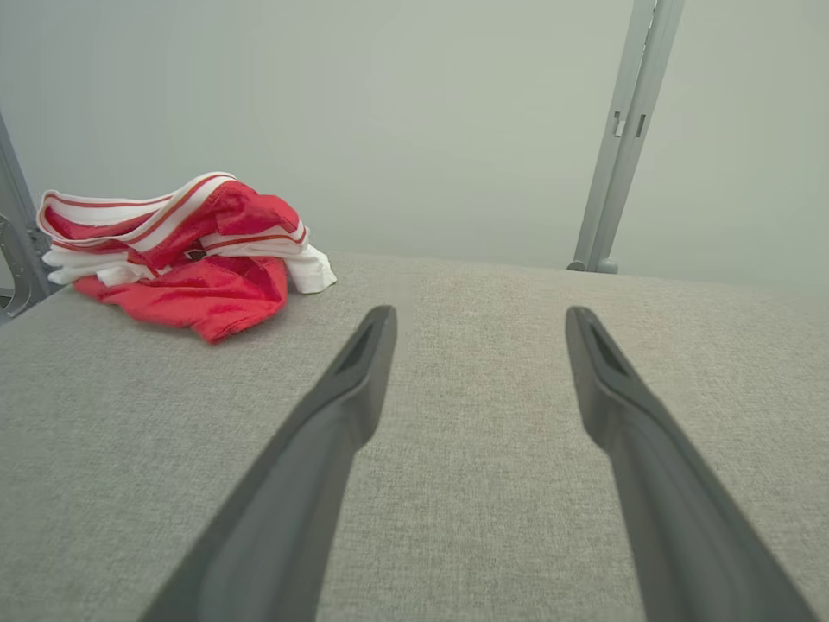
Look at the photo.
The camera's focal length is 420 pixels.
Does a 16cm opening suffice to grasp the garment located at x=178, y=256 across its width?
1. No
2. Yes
2
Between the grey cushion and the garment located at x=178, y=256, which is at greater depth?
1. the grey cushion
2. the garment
2
